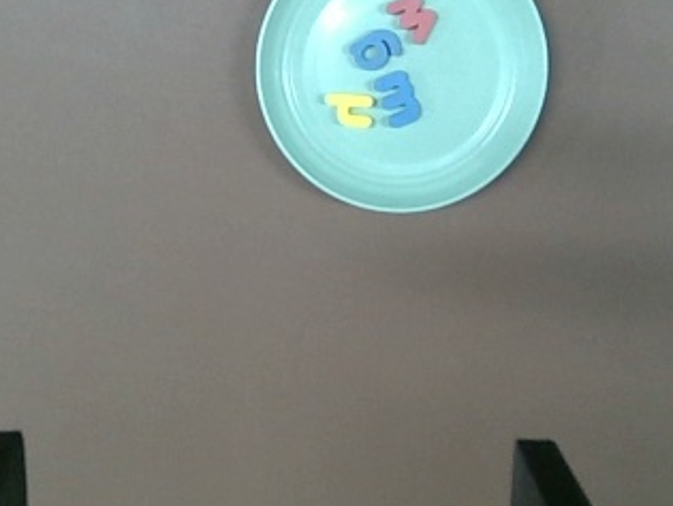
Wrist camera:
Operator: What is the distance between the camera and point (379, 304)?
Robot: It's roughly 0.63m from the lens.
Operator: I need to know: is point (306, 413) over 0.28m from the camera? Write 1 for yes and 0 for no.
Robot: 1
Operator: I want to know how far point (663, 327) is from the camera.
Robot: I'd say 0.63m.
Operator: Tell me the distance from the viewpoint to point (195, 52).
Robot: Estimated at 0.59m.
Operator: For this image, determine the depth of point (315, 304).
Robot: Point (315, 304) sits about 0.63m away.
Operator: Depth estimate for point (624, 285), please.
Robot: About 0.62m from the camera.
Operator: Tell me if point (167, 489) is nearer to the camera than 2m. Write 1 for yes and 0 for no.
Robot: 1
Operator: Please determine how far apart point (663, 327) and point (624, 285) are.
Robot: Approximately 0.04m.
